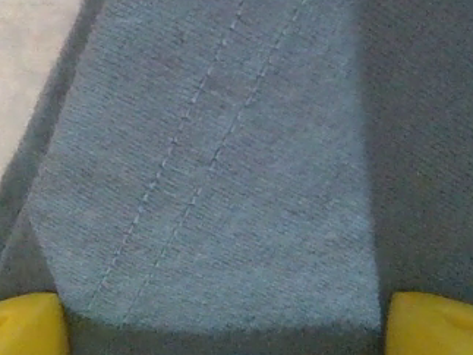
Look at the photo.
<question>gripper to the cloth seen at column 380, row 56 move?? left right up down fwd back
(A) right by 0.9 in / down by 1.7 in / forward by 0.4 in (B) right by 0.9 in / up by 1.7 in / forward by 0.4 in (C) left by 0.9 in / down by 1.7 in / forward by 0.4 in (D) left by 0.9 in / up by 1.7 in / forward by 0.4 in</question>
<answer>(B) right by 0.9 in / up by 1.7 in / forward by 0.4 in</answer>
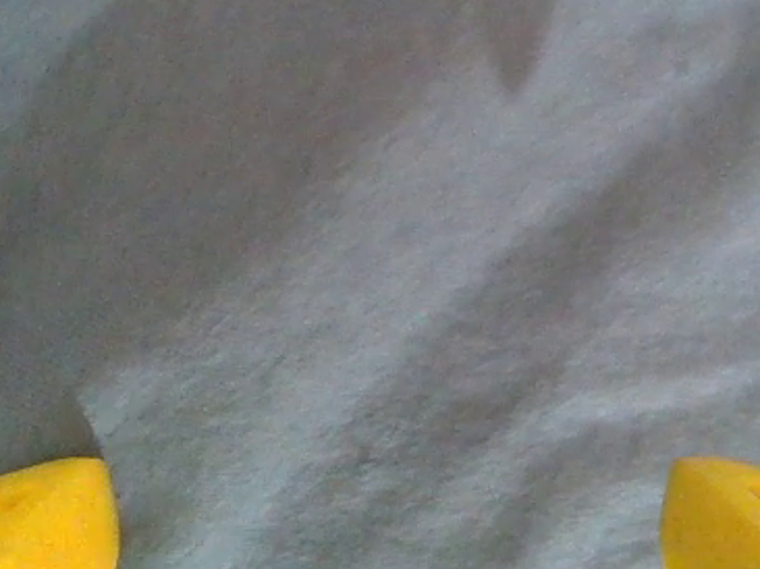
<question>gripper to the cloth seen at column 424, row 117 move?? left right up down fwd back
(A) right by 0.2 in / down by 1.4 in / forward by 1.3 in (B) right by 0.2 in / up by 1.4 in / forward by 1.3 in</question>
<answer>(B) right by 0.2 in / up by 1.4 in / forward by 1.3 in</answer>
